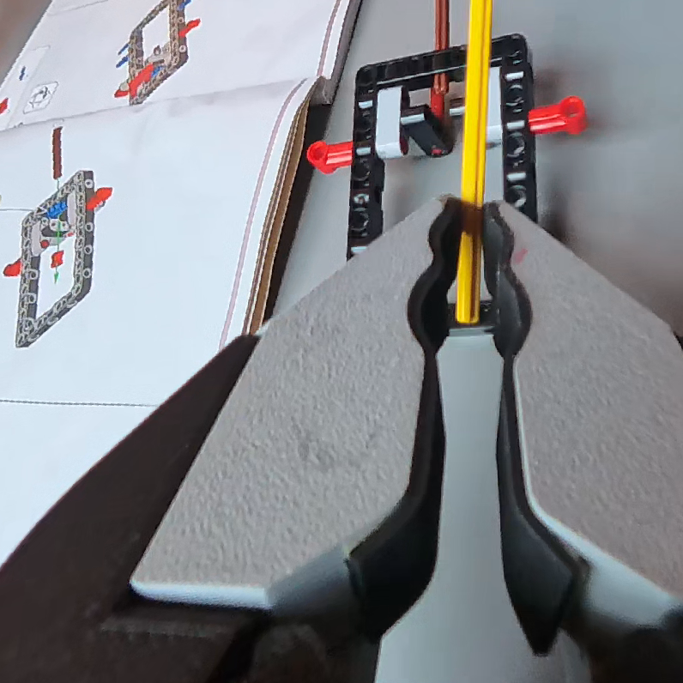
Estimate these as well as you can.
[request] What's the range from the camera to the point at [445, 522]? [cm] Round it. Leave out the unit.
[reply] 17
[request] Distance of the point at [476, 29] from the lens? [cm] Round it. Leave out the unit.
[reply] 14
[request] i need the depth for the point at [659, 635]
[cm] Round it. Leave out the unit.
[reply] 6
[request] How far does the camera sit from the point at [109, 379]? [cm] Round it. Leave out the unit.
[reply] 24
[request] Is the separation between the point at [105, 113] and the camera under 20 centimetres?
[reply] No.
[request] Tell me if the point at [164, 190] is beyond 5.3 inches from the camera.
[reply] Yes.
